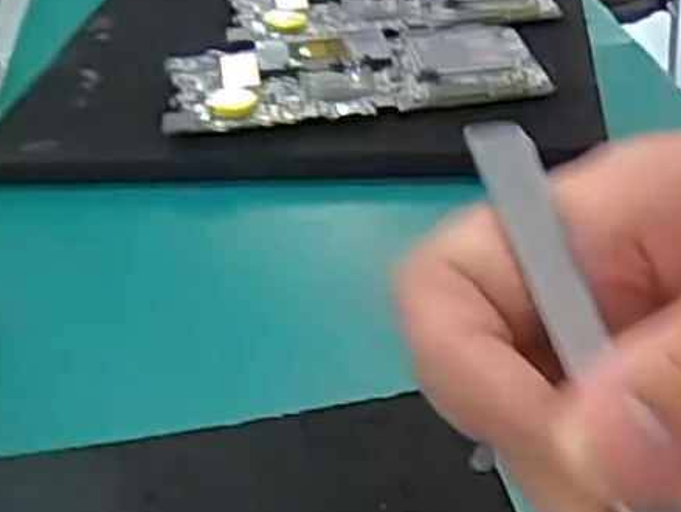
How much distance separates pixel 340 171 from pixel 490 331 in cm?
22.2

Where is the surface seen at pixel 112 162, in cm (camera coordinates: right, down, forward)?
(-8.5, -3.5, 37.8)

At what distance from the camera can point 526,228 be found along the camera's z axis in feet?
0.524

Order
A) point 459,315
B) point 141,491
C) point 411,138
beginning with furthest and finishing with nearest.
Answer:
1. point 411,138
2. point 141,491
3. point 459,315

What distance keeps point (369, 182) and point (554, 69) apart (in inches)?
3.99

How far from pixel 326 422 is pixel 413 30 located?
23.6cm

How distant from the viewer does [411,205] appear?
14.37 inches

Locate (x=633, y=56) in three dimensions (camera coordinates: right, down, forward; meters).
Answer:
(0.138, -0.094, 0.438)

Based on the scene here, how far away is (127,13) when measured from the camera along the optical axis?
48.4 cm

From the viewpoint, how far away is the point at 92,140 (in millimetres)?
385

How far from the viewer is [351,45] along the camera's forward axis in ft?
1.387

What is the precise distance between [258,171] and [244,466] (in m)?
0.156

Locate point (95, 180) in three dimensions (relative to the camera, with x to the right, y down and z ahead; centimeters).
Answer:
(-9.2, -2.8, 38.0)

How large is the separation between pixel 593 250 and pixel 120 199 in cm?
25.4

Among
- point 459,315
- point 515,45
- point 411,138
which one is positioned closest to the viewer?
point 459,315

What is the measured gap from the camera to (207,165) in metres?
0.375

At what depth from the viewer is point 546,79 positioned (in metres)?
0.392

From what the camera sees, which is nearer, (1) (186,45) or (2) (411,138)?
(2) (411,138)

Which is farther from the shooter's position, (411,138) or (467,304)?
(411,138)

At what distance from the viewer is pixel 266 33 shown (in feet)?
1.440

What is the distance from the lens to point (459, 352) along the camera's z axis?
0.148 m

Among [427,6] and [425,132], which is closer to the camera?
[425,132]

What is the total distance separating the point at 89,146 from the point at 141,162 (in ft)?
0.076
